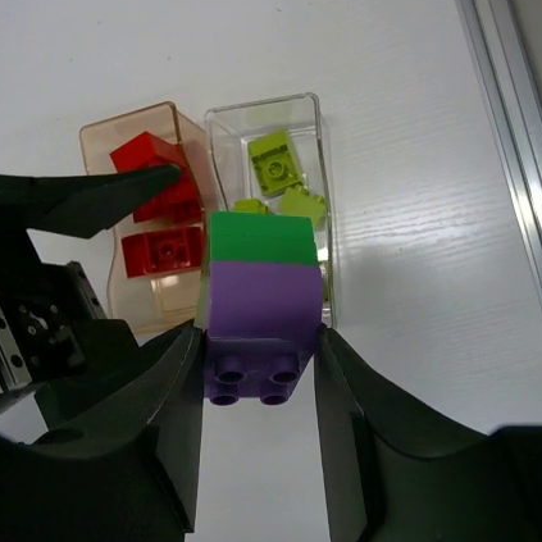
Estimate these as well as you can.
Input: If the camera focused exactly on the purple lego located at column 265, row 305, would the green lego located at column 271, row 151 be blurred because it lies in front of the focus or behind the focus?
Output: behind the focus
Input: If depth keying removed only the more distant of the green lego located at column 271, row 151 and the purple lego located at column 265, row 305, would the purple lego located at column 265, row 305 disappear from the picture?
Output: no
